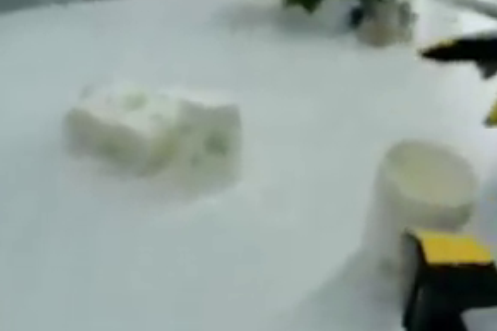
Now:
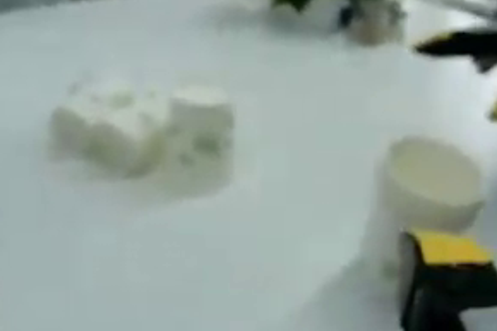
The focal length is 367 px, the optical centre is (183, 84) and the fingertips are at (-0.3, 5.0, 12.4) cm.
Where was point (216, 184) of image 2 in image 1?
[224, 183]
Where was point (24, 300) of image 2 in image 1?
[35, 295]
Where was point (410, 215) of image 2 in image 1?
[410, 215]
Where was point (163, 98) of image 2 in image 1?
[174, 100]
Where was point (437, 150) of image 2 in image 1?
[433, 154]
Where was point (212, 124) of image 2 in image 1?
[219, 125]
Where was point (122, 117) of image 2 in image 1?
[135, 118]
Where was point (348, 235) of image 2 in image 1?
[350, 235]
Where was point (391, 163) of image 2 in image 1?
[389, 166]
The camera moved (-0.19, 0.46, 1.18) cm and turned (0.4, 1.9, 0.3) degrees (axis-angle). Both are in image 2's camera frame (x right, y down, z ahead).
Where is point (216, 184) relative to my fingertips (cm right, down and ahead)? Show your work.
Match in image 1: (224, 183)
Lens distortion: small
With the camera's turn undone = (224, 183) rotated by (-0.4, -1.9, -0.3) degrees = (212, 185)
Parallax in x = 212 − 216 = -4 px, too small to triangulate
Estimated depth ≈ 31.9 cm
Right of the camera ≈ 3.0 cm
Down from the camera ≈ 9.0 cm
From the fingertips = (right, down, depth) − fingertips = (3.0, 9.0, 31.9) − (-0.3, 5.0, 12.4) = (3.3, 4.0, 19.5) cm
Between the fingers? no
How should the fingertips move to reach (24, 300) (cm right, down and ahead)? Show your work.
Match in image 1: (35, 295)
Lens distortion: too large to triangulate
Estimated depth ≈ 19.4 cm
Right of the camera ≈ -10.5 cm
Down from the camera ≈ 14.3 cm
From the fingertips = (right, down, depth) − fingertips = (-10.5, 14.3, 19.4) − (-0.3, 5.0, 12.4) = (-10.2, 9.3, 7.0) cm
Between the fingers? no
